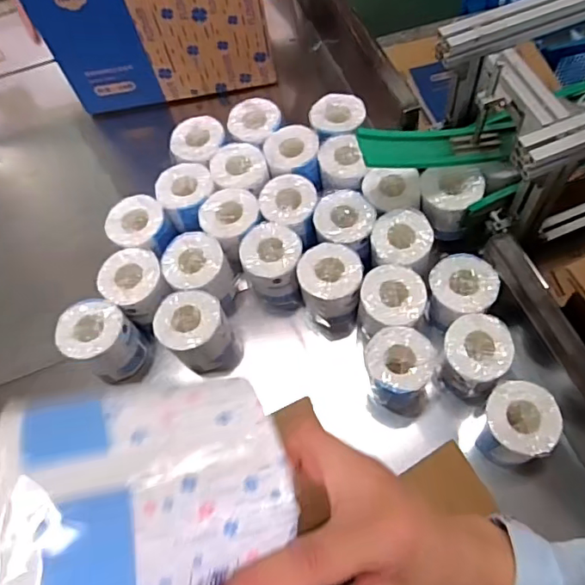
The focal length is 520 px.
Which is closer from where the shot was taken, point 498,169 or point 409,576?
point 409,576

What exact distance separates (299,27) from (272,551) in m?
1.345

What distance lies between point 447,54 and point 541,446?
0.544 meters

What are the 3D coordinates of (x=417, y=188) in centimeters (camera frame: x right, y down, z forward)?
(20.2, -16.5, 82.2)

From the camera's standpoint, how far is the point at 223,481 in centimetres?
21.1

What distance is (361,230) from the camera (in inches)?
31.76

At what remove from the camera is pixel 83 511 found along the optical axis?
0.619 ft

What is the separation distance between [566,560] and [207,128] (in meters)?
0.844

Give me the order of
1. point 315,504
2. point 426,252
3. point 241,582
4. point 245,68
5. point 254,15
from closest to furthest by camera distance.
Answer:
point 241,582 < point 315,504 < point 426,252 < point 254,15 < point 245,68

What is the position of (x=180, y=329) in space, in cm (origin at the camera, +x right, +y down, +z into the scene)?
(-15.8, 5.3, 77.0)

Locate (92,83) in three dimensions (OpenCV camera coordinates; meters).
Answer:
(-0.387, -0.408, 1.061)

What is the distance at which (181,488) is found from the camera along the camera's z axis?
0.672 feet

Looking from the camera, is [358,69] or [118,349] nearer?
[118,349]

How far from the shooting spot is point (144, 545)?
196mm

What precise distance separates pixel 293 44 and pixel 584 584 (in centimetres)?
131.7

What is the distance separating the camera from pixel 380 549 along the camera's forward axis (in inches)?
8.81

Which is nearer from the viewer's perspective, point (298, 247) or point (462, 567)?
point (462, 567)

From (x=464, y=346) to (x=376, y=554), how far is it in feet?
1.735

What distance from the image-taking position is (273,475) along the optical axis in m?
0.215

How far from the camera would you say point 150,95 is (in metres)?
1.104

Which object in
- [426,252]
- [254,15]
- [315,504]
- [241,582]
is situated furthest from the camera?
[254,15]

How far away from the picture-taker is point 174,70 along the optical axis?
1.056m

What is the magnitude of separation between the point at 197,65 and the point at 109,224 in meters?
0.394
